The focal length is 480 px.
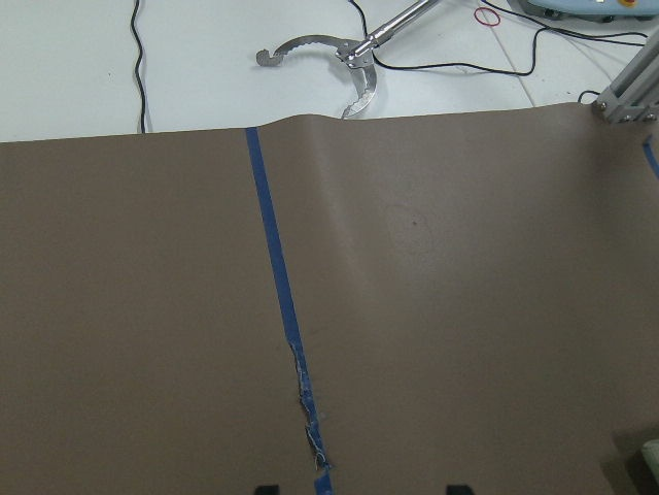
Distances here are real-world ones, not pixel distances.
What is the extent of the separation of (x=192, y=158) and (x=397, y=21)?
0.390 metres

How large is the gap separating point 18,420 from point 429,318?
0.922 ft

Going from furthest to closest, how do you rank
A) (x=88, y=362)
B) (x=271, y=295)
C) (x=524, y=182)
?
(x=524, y=182)
(x=271, y=295)
(x=88, y=362)

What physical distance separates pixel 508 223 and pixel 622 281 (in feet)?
0.353

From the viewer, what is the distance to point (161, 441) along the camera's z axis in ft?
0.971

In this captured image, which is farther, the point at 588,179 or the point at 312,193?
the point at 588,179

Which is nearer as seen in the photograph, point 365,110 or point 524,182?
point 524,182

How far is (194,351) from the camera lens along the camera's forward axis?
325mm

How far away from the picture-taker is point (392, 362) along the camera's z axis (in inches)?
13.57

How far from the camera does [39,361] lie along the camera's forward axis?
306mm

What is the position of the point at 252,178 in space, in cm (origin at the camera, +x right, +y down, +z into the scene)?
(-6.4, -5.9, 39.9)

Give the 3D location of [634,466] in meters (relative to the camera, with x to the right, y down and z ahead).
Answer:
(0.216, 0.153, 0.337)

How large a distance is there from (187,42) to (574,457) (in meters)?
0.603

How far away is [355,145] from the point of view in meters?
0.433

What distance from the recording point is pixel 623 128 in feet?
1.648

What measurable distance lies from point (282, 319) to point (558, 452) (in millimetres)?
214

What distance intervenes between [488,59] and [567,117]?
0.781ft

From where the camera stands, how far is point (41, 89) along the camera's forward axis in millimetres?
535

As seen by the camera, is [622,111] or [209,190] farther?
[622,111]

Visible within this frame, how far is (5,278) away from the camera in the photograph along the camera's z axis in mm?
327

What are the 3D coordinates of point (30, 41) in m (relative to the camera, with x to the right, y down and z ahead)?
(-0.356, -0.247, 0.565)

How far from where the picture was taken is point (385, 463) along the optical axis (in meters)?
0.312

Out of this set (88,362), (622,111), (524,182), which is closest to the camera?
(88,362)
